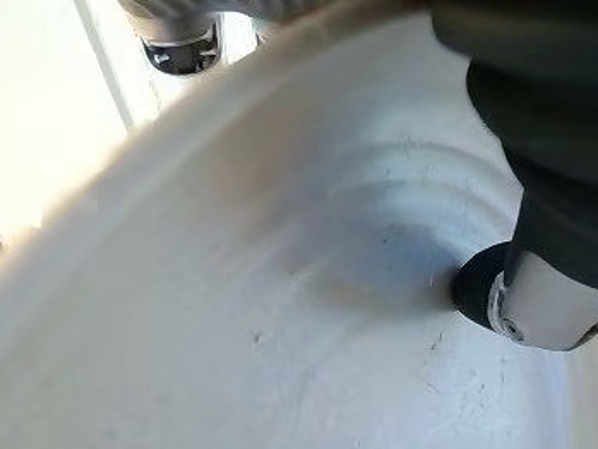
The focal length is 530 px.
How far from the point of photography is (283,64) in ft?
0.23

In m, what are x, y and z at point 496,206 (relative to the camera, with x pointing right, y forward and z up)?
(0.046, 0.122, 0.004)

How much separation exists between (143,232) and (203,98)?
0.02 meters

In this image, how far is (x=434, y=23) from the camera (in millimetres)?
69

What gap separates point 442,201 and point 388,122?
1.17 inches

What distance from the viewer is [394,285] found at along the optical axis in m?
0.12

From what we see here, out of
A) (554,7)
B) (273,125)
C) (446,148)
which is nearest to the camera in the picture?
(554,7)

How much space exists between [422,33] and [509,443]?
4.48 inches

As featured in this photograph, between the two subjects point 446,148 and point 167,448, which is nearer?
point 167,448

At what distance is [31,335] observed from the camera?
61mm

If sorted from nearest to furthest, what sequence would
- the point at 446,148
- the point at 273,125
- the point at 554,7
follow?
the point at 554,7 → the point at 273,125 → the point at 446,148

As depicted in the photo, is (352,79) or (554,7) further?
(352,79)

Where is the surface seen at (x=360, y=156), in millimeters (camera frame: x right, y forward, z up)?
(11, 97, 12)

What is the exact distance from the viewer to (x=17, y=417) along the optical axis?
0.06m

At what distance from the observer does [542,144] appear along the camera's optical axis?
0.07 metres

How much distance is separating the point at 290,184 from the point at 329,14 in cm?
2.6

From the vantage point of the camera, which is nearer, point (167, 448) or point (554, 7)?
point (554, 7)

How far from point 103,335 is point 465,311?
8.6 centimetres

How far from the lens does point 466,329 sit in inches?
5.10

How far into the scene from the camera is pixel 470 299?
12.1cm

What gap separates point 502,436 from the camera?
0.455 feet

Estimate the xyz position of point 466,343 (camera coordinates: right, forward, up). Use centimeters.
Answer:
(4.2, 13.0, -3.0)
